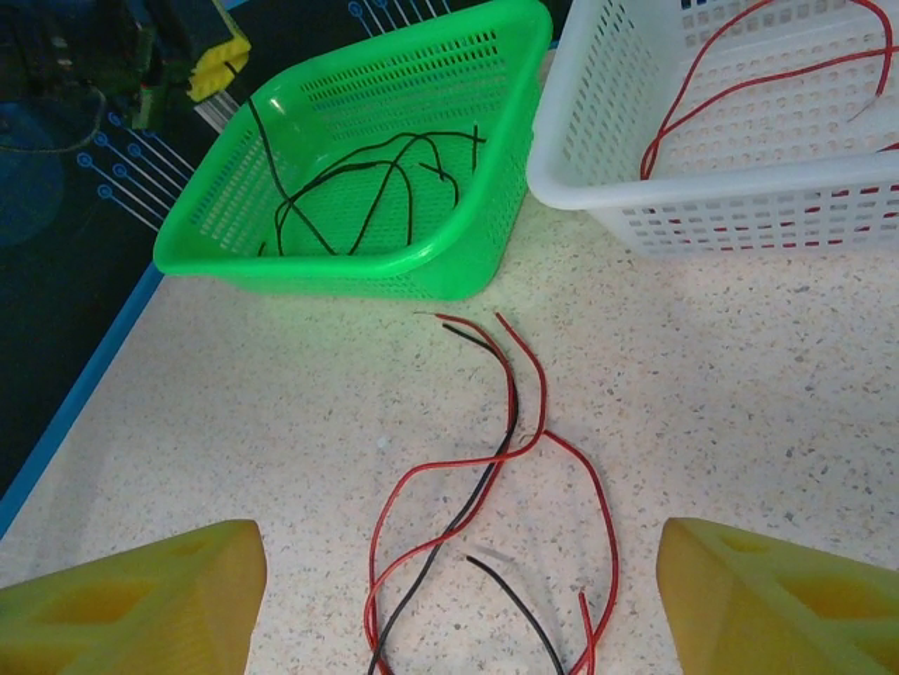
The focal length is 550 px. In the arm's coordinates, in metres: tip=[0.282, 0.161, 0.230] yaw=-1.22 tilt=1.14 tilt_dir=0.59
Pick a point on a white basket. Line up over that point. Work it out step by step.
White basket: at (701, 213)
Where the gripper would land: (681, 664)
Error right in the image ~ 0.068 m
Error up in the image ~ 0.190 m
Image right, in the arm's axes = (cos(yaw), sin(yaw)) = (cos(-1.22), sin(-1.22)) = (0.344, -0.939)
Image up, in the arm's axes = (-sin(yaw), cos(yaw)) = (0.939, 0.344)
Move = error right * image right + error up * image up = 0.068 * (0.344, -0.939) + 0.190 * (0.939, 0.344) = (0.202, 0.002) m
Target = tip + move = (0.282, 0.161) + (0.202, 0.002) = (0.484, 0.163) m
Distance to move = sqrt(0.202**2 + 0.002**2) = 0.202 m
Lined up to begin with (within 0.02 m)? 0.202 >= 0.02, so no
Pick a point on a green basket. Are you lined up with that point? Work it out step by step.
Green basket: at (308, 266)
Where the gripper would land: (681, 664)
Error right in the image ~ -0.174 m
Error up in the image ~ 0.239 m
Image right, in the arm's axes = (cos(yaw), sin(yaw)) = (cos(-1.22), sin(-1.22)) = (0.344, -0.939)
Image up, in the arm's axes = (-sin(yaw), cos(yaw)) = (0.939, 0.344)
Move = error right * image right + error up * image up = -0.174 * (0.344, -0.939) + 0.239 * (0.939, 0.344) = (0.165, 0.246) m
Target = tip + move = (0.282, 0.161) + (0.165, 0.246) = (0.447, 0.407) m
Distance to move = sqrt(0.165**2 + 0.246**2) = 0.296 m
Lined up (within 0.02 m)? 0.296 >= 0.02, so no
